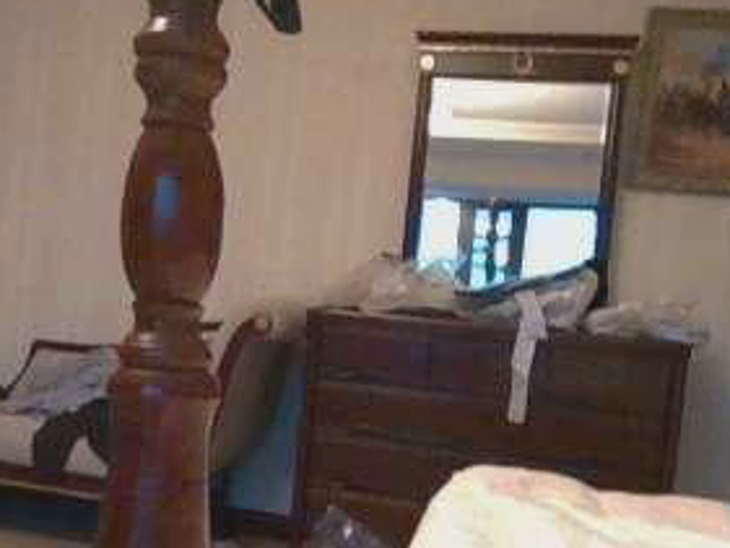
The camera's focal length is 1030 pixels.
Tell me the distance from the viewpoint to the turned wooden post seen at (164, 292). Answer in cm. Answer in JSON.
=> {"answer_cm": 77.5}
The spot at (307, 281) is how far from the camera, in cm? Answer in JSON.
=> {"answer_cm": 391.0}
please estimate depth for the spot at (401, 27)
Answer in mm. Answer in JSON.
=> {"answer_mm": 3893}
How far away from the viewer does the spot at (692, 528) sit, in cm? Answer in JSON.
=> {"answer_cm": 155.7}
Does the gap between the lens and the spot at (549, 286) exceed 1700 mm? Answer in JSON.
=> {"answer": true}
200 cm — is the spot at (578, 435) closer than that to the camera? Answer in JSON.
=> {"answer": false}
